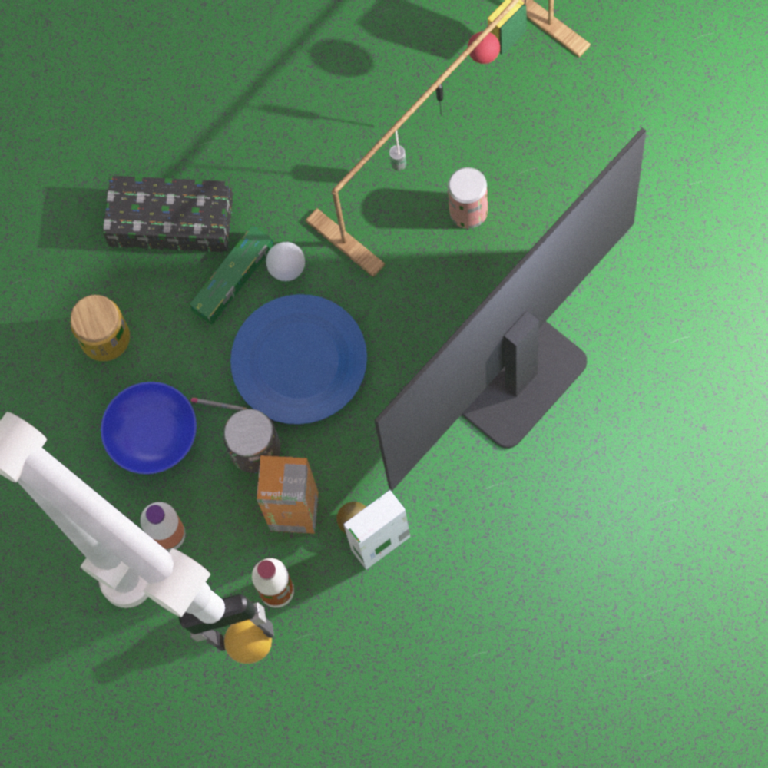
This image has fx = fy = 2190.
Depth to point [251, 273], please.
Answer:
3.82 metres
Work out how far point [77, 330] is from the camera's viewpoint.
Answer:
3.69 metres
Distance of the jar @ [100, 328] from the lens?
Answer:
3.69 metres
How far does the sponge @ [509, 24] lie from the point of view of this shot?
Answer:
3.76 metres
